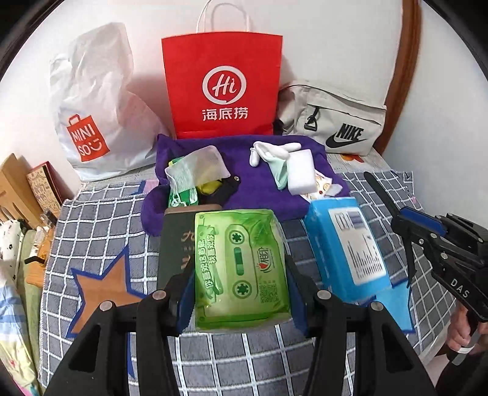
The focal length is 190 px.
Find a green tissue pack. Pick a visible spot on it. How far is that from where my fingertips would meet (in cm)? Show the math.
Where the fingertips would meet: at (240, 260), depth ≈ 13.1 cm
Green tissue pack: at (241, 286), depth ≈ 9.7 cm
Forward = object depth − fingertip depth = 9.7 − 13.1 = -3.4 cm
Right of the fingertips ≈ 0.0 cm
Down from the fingertips ≈ 0.6 cm
Straight-line distance = √(forward² + right² + down²) = √((-3.4)² + 0.0² + 0.6²) = 3.5 cm
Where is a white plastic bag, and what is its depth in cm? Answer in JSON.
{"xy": [107, 131], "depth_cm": 24.7}
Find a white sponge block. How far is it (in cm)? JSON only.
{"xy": [300, 167], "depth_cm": 32.0}
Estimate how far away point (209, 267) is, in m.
0.102
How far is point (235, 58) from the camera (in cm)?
26.3
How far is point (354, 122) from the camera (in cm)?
37.9
